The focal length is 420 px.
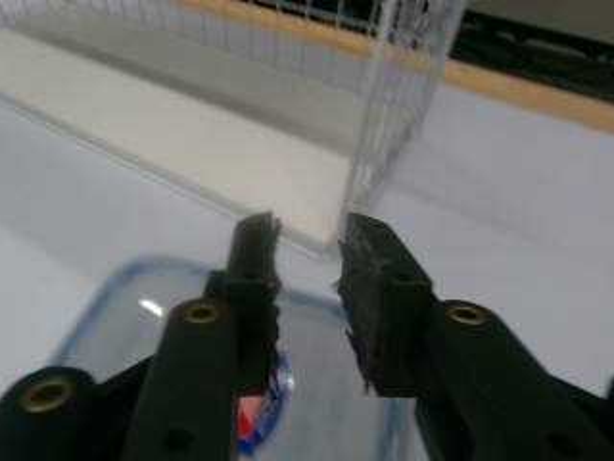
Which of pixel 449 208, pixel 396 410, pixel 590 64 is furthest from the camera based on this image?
pixel 590 64

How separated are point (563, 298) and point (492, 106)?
194 millimetres

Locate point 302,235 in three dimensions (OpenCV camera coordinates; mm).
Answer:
(-4, 3, 241)

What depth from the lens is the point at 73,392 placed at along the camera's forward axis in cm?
5.4

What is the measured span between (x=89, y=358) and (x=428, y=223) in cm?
21.0

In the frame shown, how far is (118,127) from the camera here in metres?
0.292

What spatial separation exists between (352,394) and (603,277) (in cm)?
17.1

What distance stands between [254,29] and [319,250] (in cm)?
28.6

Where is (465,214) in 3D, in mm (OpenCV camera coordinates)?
(102, -11, 282)

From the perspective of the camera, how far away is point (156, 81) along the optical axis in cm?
33.4

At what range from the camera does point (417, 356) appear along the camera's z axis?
0.082 m

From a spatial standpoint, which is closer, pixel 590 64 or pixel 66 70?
pixel 66 70

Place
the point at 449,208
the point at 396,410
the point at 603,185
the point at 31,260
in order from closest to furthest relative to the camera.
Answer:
the point at 396,410 < the point at 31,260 < the point at 449,208 < the point at 603,185

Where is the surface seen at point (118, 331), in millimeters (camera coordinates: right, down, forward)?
(-96, 51, 203)

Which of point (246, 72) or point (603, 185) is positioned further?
point (246, 72)

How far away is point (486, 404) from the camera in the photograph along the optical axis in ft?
0.179

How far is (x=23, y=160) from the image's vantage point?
0.279 metres

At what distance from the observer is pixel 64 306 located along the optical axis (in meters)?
0.208

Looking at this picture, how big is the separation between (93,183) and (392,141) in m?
0.210

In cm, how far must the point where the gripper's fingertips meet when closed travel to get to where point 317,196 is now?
15.1

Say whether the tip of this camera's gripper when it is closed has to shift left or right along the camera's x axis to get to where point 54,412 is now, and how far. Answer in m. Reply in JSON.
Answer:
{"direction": "left", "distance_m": 0.030}

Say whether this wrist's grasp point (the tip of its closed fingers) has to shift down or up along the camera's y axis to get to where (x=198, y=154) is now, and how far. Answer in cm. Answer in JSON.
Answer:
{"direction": "up", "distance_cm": 5.8}

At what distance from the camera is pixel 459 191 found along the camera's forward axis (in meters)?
0.297

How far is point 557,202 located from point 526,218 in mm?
31

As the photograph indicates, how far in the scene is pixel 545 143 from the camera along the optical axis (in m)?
0.344

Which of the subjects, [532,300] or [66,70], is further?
[66,70]

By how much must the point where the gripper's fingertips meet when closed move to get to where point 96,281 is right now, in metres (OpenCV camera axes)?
(-0.114, 0.022, 0.108)
